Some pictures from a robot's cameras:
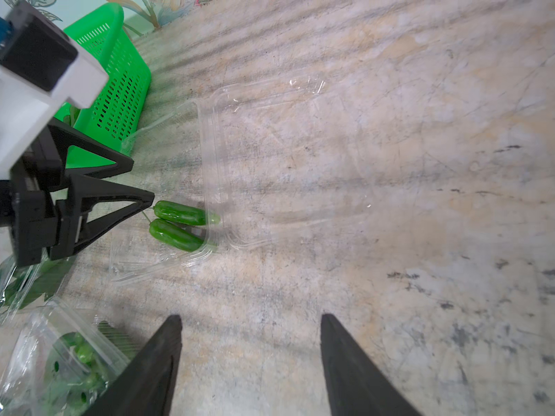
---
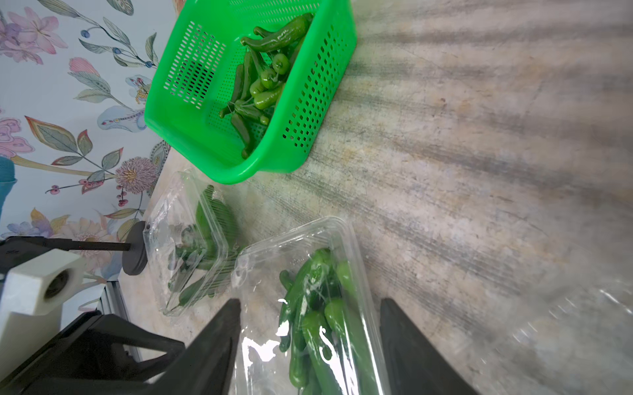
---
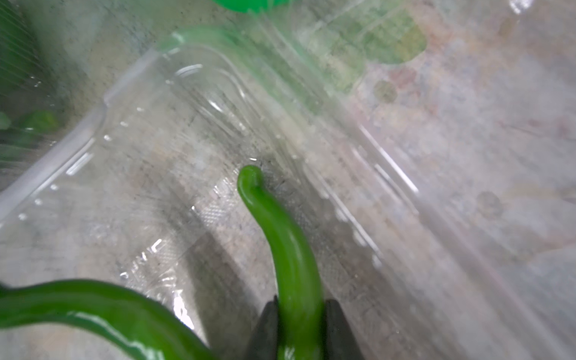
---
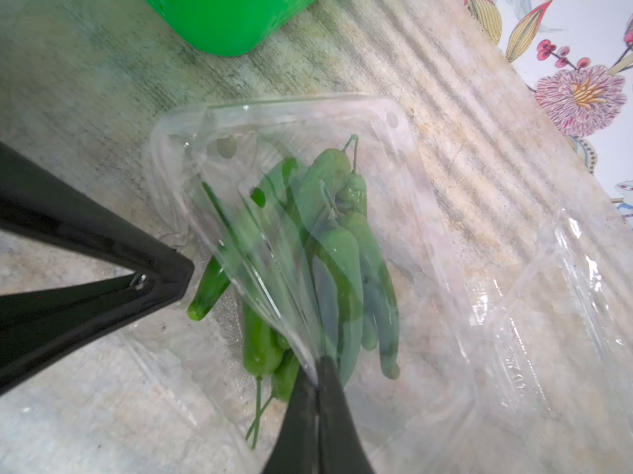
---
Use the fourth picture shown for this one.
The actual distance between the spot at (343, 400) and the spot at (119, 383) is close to 0.12 m.
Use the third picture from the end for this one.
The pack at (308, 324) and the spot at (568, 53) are 0.27 m apart.
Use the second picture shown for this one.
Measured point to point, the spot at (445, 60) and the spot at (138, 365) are 0.37 m apart.
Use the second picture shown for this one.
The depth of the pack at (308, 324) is 0.18 m.
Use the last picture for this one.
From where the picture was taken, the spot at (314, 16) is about 0.22 m away.
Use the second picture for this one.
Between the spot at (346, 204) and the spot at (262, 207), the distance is 0.13 m.
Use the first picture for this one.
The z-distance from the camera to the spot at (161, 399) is 0.08 m.
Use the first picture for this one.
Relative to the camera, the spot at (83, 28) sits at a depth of 0.34 m.
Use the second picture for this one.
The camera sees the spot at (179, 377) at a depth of 0.06 m.
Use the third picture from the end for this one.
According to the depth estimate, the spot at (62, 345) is 0.17 m from the camera.
